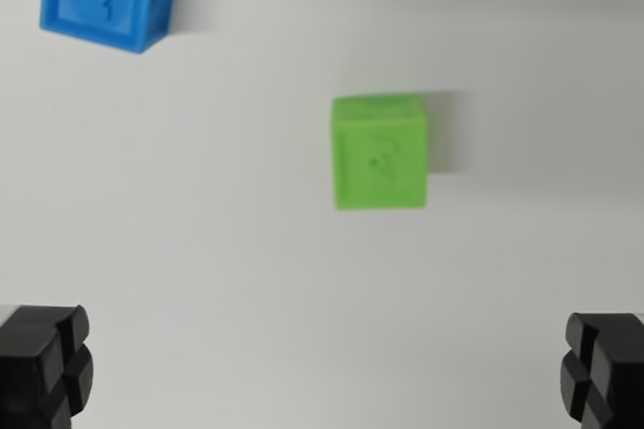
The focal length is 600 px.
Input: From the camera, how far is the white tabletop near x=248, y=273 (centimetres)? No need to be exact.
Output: 42 centimetres.
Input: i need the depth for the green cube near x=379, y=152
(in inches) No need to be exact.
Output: 13 inches.
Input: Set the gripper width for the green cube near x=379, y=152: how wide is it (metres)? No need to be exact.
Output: 0.05 metres.
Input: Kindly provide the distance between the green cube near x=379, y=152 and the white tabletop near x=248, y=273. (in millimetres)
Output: 148 millimetres.
